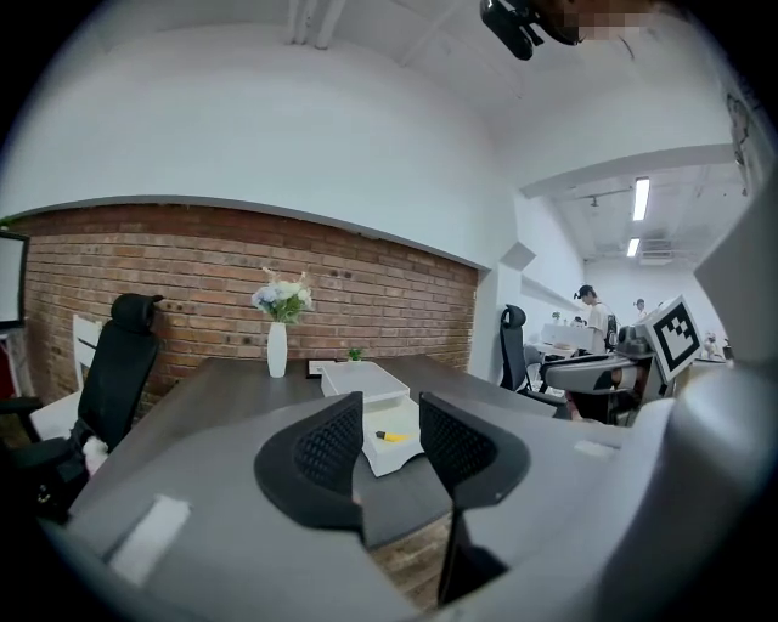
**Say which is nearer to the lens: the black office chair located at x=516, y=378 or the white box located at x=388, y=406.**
The white box.

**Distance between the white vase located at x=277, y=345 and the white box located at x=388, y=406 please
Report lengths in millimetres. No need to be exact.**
About 446 millimeters.

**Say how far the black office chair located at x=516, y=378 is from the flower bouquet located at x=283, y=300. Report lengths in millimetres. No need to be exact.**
About 1433 millimeters.

